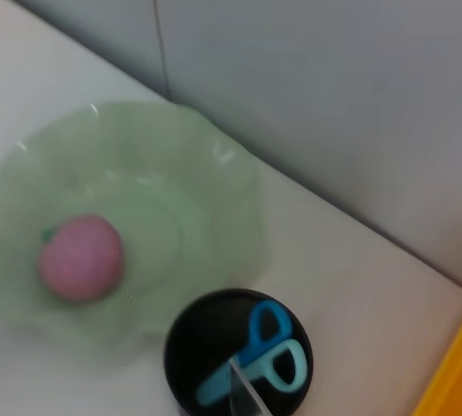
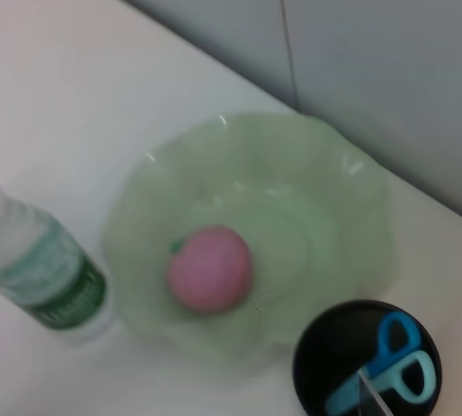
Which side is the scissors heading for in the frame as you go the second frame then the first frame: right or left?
left
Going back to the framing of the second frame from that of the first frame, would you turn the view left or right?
left
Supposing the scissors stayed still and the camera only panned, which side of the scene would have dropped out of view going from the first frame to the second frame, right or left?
right
